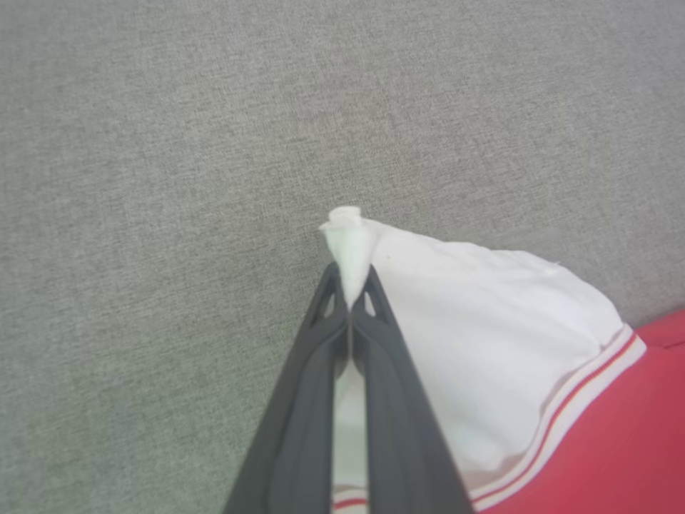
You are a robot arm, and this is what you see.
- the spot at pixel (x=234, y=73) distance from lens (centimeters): 17.6
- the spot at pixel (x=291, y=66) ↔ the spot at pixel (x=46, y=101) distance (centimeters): 11.7
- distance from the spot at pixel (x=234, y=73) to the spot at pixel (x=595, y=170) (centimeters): 20.0
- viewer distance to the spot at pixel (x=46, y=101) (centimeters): 16.6
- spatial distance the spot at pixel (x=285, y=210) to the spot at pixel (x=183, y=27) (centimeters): 11.8
